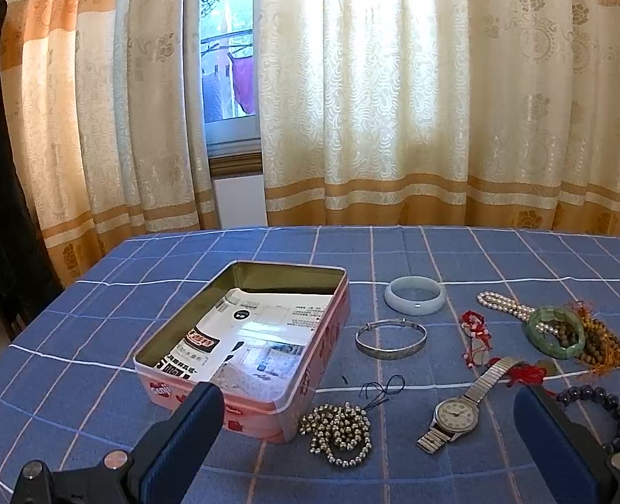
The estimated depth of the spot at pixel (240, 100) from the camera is 1.500 m.
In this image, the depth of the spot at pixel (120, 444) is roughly 0.229 m.
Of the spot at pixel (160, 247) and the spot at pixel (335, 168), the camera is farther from the spot at pixel (335, 168).
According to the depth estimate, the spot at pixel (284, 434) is 0.229 m from the camera.
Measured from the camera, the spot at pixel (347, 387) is 0.280 m away.
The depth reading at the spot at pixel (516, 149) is 0.810 m.
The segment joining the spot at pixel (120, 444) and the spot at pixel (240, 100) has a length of 1.542 m.
